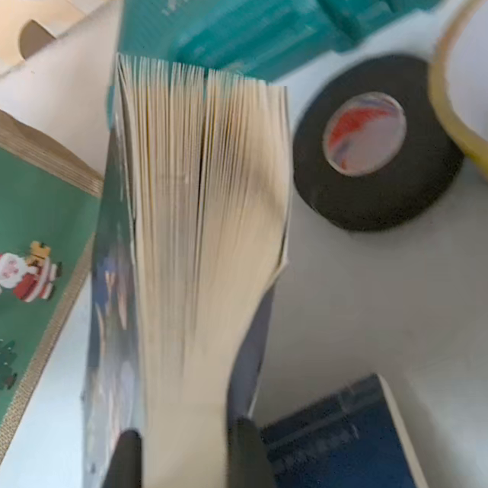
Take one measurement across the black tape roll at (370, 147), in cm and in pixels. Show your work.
True size ~ 8.5 cm
Edge pixels: (341, 74), (399, 223)
Apparent size = sqrt((399 - 341)**2 + (223 - 74)**2) = 160 px
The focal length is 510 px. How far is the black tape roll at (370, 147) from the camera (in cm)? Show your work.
Depth = focal length * true size / apparent size = 510 * 8.5 / 160 = 27.1 cm
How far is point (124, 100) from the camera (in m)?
0.10
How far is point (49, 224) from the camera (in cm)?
40.0
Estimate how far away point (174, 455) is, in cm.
7.8
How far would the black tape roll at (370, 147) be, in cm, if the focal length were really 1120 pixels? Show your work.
Depth = focal length * true size / apparent size = 1120 * 8.5 / 160 = 59.5 cm
